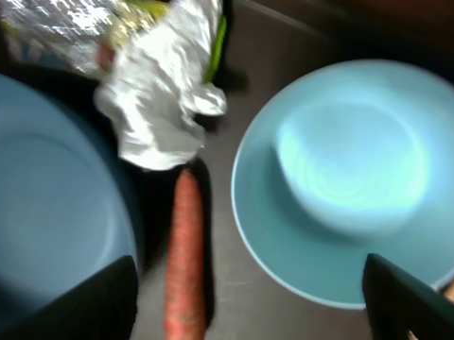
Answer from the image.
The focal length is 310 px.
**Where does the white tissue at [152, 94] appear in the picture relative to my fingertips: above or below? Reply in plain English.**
In the picture, the white tissue at [152, 94] is above the fingertips.

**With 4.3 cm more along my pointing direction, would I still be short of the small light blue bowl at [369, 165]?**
Yes.

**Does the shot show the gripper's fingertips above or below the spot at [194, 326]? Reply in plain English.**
The gripper's fingertips appear above the spot at [194, 326] in the shot.

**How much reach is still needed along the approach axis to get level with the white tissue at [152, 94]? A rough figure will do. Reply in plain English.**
Along the gripper's pointing direction, the white tissue at [152, 94] lies ahead of the fingertips by 9 cm.

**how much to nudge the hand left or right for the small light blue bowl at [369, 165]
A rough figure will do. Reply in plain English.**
In the left-right direction, the small light blue bowl at [369, 165] is displaced from the claw by 8 cm right.

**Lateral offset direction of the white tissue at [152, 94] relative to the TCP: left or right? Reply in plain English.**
The white tissue at [152, 94] lies to the gripper's left.

